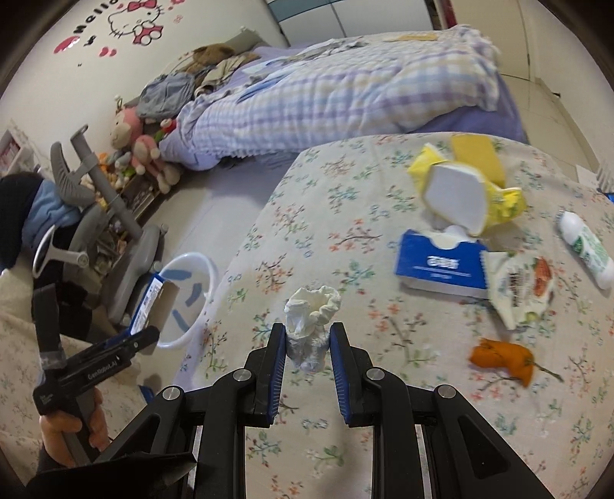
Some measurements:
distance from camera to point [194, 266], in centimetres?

approx. 43.2cm

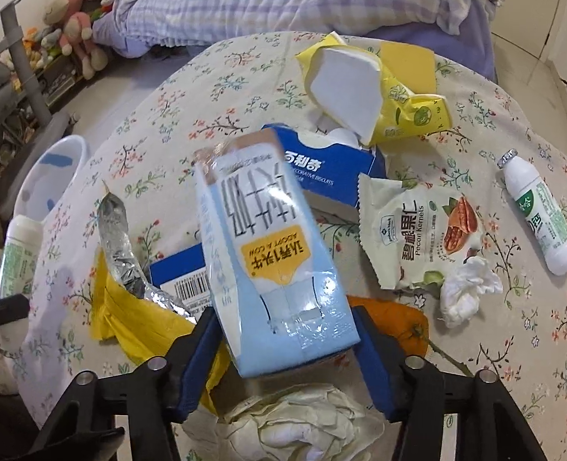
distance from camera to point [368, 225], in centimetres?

approx. 15.5cm

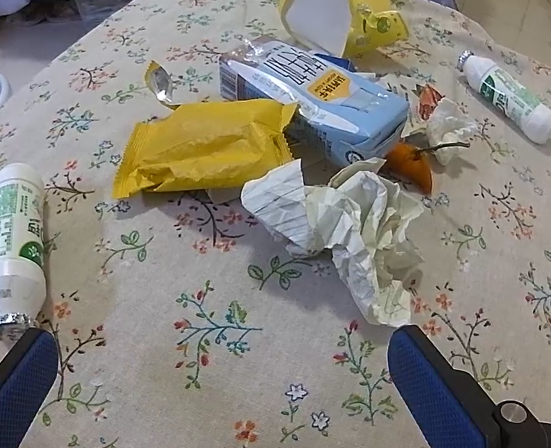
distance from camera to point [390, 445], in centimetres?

approx. 16.1cm

